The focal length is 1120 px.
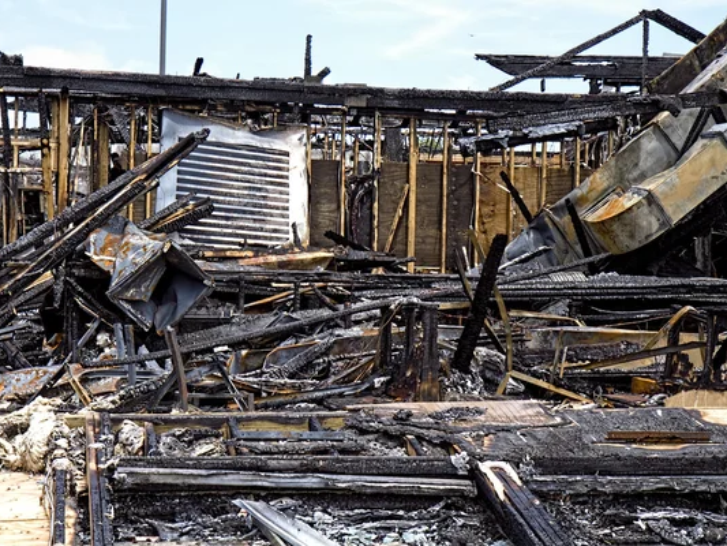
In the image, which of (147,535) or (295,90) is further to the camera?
(295,90)

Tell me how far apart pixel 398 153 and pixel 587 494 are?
56.5 ft

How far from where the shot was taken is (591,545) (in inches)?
215

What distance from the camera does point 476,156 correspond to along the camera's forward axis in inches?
716

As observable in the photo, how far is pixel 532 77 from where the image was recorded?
2148cm

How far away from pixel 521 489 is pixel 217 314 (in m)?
7.14

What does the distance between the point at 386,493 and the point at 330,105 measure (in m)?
12.0

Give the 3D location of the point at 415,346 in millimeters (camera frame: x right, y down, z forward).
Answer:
(400, 563, 8619)

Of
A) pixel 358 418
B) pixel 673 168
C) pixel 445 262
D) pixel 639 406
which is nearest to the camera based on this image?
pixel 358 418

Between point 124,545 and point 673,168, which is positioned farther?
point 673,168

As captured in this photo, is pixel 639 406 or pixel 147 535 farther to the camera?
pixel 639 406

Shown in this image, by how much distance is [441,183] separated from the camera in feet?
60.6

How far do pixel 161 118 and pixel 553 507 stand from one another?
470 inches

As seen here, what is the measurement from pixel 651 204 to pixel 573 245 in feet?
6.58

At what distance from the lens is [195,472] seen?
579 cm

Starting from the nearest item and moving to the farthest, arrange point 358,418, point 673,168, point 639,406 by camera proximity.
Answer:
point 358,418, point 639,406, point 673,168

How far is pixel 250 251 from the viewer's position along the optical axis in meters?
15.6

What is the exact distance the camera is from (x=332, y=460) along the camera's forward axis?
609cm

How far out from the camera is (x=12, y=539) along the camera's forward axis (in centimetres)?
513

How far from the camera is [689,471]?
6383mm

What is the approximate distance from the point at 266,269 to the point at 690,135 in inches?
263

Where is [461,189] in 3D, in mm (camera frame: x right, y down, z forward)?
(1638, -1399, 18617)

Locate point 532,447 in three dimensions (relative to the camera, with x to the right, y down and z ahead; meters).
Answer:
(1.00, 1.03, 6.61)
